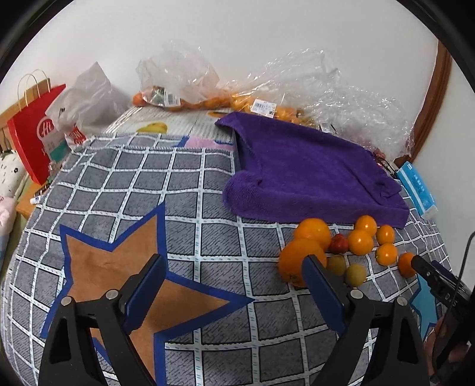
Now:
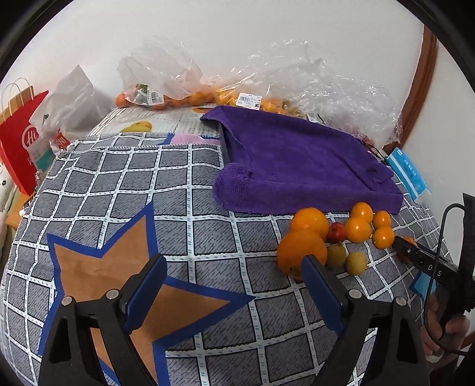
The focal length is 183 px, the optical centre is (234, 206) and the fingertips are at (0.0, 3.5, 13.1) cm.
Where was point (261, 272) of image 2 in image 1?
[262, 277]
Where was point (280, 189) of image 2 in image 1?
[287, 198]
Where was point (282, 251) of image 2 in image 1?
[283, 258]
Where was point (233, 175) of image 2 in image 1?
[242, 183]
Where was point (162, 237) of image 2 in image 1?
[171, 236]
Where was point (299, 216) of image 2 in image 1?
[303, 225]
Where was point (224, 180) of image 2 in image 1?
[234, 187]
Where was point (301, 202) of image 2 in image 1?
[310, 212]
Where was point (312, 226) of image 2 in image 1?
[314, 236]
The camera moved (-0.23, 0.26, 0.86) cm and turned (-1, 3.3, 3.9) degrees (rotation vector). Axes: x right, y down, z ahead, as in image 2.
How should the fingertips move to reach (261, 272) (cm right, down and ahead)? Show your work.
In image 1: (262, 277)
Lens distortion: small
Without the rotation = (262, 277) rotated by (1, -3.3, -3.9) degrees = (256, 271)
Parallax in x = 256 - 261 = -5 px, too small to triangulate
Depth by eye ≈ 14.4 cm
Right of the camera ≈ 2.3 cm
Down from the camera ≈ 5.5 cm
Offset = (right, down, depth) - fingertips = (2.3, 5.5, 14.4) - (0.0, 3.5, 13.1) = (2.3, 2.0, 1.3) cm
Between the fingers? no
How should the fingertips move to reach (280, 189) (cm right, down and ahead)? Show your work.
In image 1: (287, 198)
Lens distortion: small
Without the rotation = (287, 198) rotated by (1, -3.3, -3.9) degrees = (275, 192)
Parallax in x = 275 - 280 = -5 px, too small to triangulate
Depth by eye ≈ 17.0 cm
Right of the camera = (x - centre x) · depth / focal length = (280 - 234) · 17.0 / 183 = 4.3 cm
Down from the camera = (y - centre y) · depth / focal length = (189 - 206) · 17.0 / 183 = -1.6 cm
Offset = (right, down, depth) - fingertips = (4.3, -1.6, 17.0) - (0.0, 3.5, 13.1) = (4.3, -5.1, 3.9) cm
Between the fingers? no
